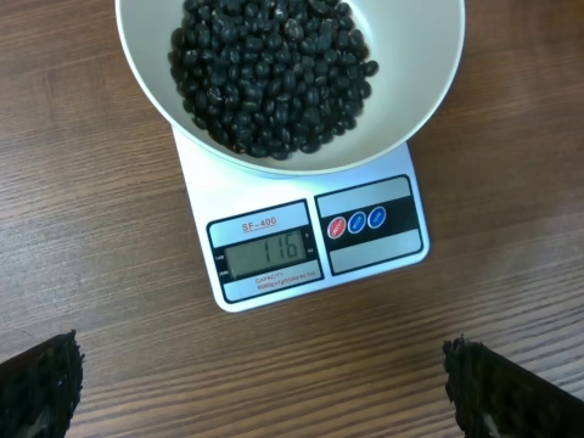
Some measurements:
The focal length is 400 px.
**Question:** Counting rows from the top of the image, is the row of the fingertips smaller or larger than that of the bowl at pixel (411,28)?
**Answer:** Larger.

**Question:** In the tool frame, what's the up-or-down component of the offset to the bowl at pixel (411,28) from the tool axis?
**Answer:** Up 7.2 cm.

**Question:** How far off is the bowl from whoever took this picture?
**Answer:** 22.7 cm.

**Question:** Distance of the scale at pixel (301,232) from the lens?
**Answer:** 26.2 cm.

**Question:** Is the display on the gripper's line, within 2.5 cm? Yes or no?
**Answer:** No.

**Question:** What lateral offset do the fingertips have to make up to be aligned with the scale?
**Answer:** Right 1.8 cm.

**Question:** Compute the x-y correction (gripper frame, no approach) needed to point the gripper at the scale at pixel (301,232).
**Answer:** Right 1.8 cm and down 5.1 cm.

